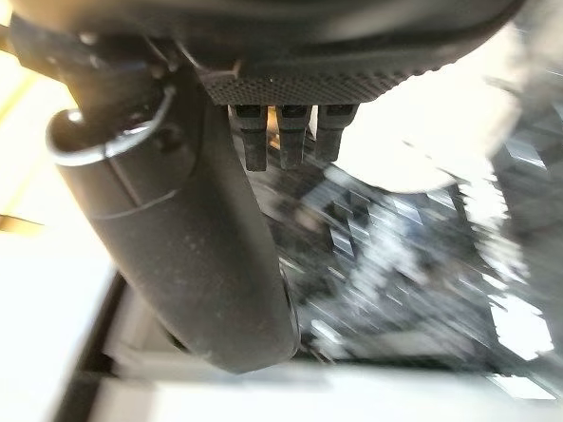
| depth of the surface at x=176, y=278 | 6.1 centimeters |
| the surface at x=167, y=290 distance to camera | 6.3 centimeters |
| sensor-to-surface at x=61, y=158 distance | 4.5 centimeters |
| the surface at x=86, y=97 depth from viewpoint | 4.6 centimeters |
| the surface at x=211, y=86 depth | 6.4 centimeters |
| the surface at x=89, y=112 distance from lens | 4.7 centimeters |
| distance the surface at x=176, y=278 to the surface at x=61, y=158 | 3.0 centimeters |
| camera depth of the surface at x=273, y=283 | 7.5 centimeters |
